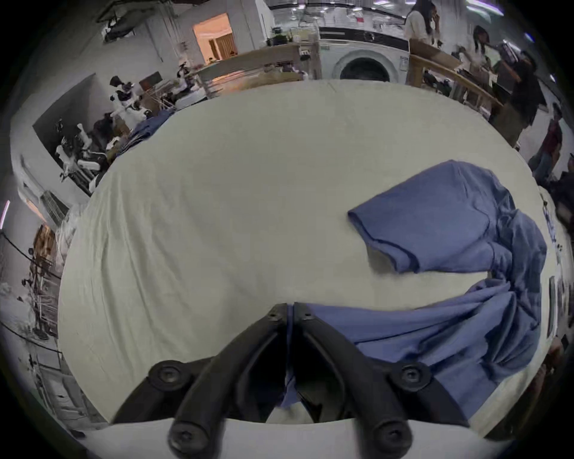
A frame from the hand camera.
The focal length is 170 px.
Compare the depth of the spot at pixel <297, 298> and the spot at pixel <184, 267>. Which is farther? The spot at pixel <184, 267>.
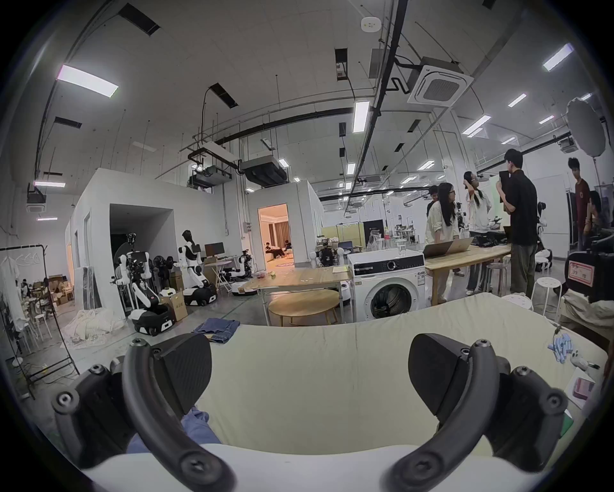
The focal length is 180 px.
Compare the depth of the spot at pixel <299, 209> and the spot at pixel <428, 316>. Which is farther? The spot at pixel <299, 209>.
